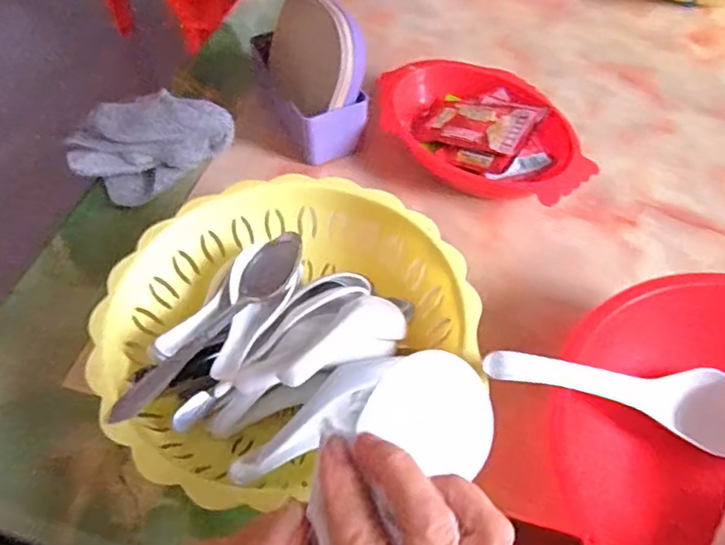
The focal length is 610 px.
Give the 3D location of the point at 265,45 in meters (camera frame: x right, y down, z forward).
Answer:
(-0.099, -0.232, 0.614)

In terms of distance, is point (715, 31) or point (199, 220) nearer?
point (199, 220)

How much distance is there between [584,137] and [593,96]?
6.6cm

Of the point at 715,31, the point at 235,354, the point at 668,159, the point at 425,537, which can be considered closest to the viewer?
the point at 425,537

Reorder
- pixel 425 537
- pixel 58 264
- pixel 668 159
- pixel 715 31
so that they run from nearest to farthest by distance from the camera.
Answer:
1. pixel 425 537
2. pixel 58 264
3. pixel 668 159
4. pixel 715 31

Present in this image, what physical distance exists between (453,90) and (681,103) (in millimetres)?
247

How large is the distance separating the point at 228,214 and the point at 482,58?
0.383 meters

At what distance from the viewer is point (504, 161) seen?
0.527m

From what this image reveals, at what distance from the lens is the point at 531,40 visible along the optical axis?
0.709 meters

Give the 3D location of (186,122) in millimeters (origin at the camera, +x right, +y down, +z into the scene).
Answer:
(-159, -136, 547)

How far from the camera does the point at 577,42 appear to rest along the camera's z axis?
701mm

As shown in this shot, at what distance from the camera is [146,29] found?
164.4 centimetres

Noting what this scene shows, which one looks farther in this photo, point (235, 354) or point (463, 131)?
point (463, 131)

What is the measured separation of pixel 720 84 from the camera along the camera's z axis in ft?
2.136

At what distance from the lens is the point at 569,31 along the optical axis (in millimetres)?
716

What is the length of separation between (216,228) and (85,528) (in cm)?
22.3

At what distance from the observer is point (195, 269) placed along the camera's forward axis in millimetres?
476

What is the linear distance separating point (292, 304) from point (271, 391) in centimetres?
6.4

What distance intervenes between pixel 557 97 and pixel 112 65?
1429 mm

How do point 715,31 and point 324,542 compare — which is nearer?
point 324,542

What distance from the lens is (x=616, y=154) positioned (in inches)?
23.37

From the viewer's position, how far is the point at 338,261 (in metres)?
0.500

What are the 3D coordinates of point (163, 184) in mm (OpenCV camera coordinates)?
(-184, -82, 564)
